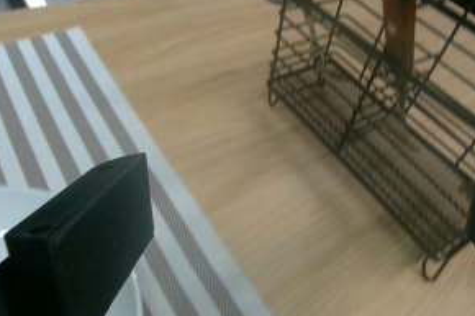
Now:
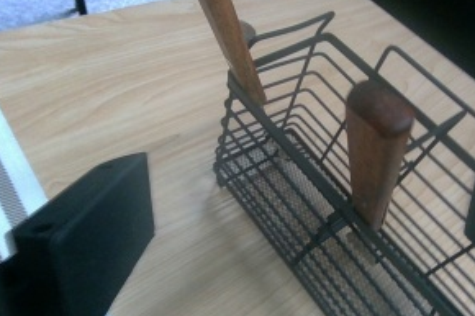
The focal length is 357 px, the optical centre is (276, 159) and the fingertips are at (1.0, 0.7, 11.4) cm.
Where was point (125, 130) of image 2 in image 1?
[192, 64]
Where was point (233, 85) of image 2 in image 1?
out of view
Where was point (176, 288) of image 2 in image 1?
[237, 175]
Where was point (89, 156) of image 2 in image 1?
[164, 81]
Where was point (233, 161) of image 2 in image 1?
[284, 80]
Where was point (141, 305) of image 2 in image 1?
[209, 184]
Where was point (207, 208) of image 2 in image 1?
[261, 121]
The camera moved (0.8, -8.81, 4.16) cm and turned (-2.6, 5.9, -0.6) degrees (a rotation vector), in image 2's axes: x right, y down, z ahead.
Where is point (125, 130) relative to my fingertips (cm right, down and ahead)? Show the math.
Same point in image 1: (192, 64)
Lens distortion: small
Corrected for the turn = (192, 64) rotated by (2.6, -5.9, 0.6) degrees = (152, 42)
Parallax in y = 42 - 130 = -88 px
Pixels from centre = 42 - 159 = -117 px
Depth = (focal length · move down - pixels from centre · move ahead) / parallax = (357 · (-8.81) - (-117) · 4.16) / (-88) = (-3145.17 - (-486.72)) / (-88) = -2658.45 / (-88) = 30.2 cm
Right of the camera = (x - centre x) · depth / focal length = (125 - 276) · 30.2 / 357 = -12.8 cm
Down from the camera = (y - centre y) · depth / focal length = (130 - 159) · 30.2 / 357 = -2.5 cm
Offset = (right, down, depth) - fingertips = (-12.8, -2.5, 30.2) - (1.0, 0.7, 11.4) = (-13.8, -3.2, 18.8) cm
Would the fingertips close on that exact spot? no
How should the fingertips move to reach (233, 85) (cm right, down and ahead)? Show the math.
Same point in image 1: out of view, so can't triangulate
Depth ≈ 19.5 cm
Right of the camera = (x - centre x) · depth / focal length = (233 - 276) · 19.5 / 357 = -2.3 cm
Down from the camera = (y - centre y) · depth / focal length = (85 - 159) · 19.5 / 357 = -4.0 cm
Offset = (right, down, depth) - fingertips = (-2.3, -4.0, 19.5) - (1.0, 0.7, 11.4) = (-3.3, -4.7, 8.1) cm
Would the fingertips close on that exact spot? no
